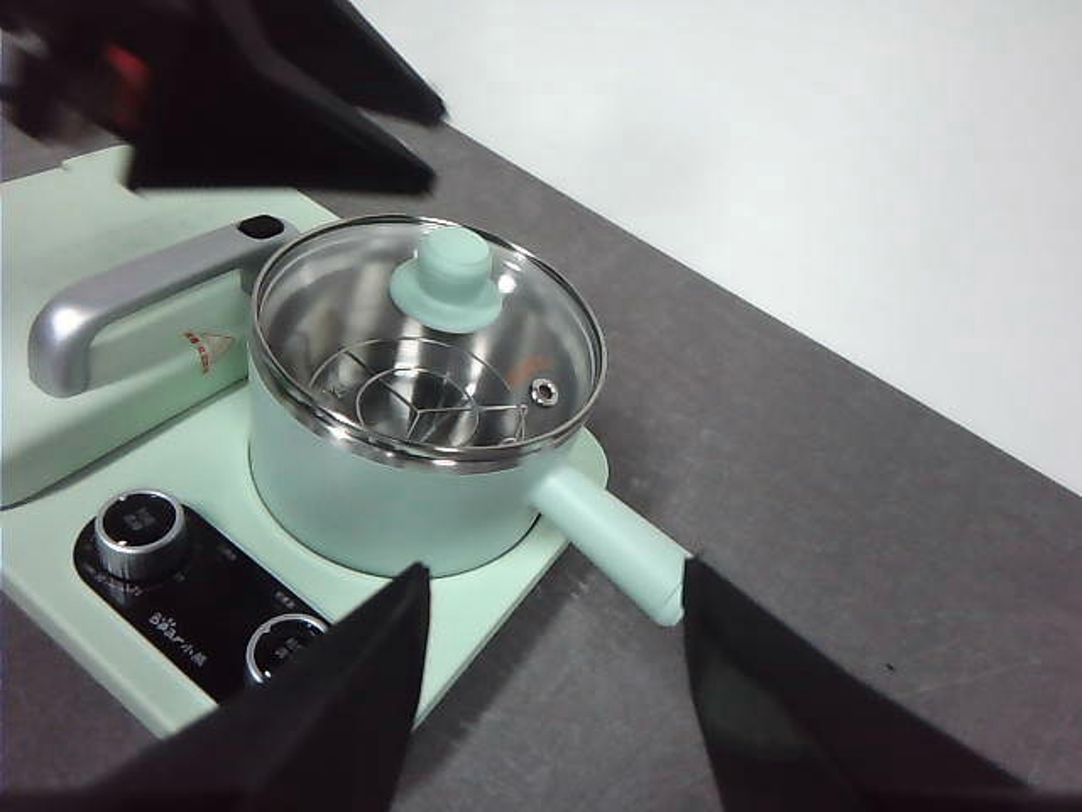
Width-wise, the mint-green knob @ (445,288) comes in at 4 cm.
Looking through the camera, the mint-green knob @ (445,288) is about 31 cm away.
